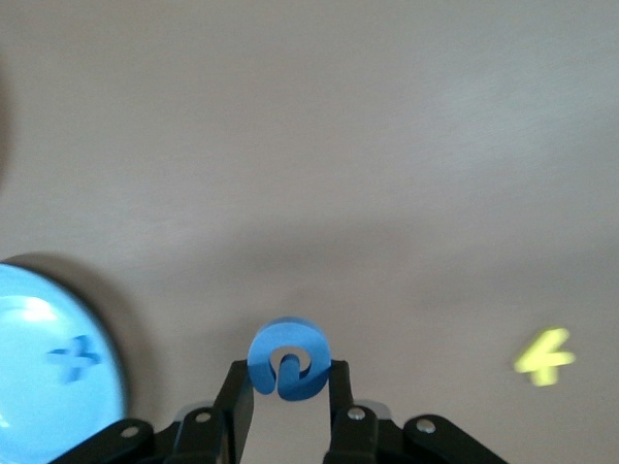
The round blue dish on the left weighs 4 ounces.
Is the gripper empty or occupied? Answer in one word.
Occupied
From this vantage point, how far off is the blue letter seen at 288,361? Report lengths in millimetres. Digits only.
146
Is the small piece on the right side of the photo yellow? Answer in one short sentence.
Yes, the small piece on the right is yellow.
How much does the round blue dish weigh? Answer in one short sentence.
The round blue dish weighs 4 ounces.
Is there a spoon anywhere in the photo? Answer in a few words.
No, there isn't.
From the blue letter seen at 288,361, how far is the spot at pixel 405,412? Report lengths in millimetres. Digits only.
161
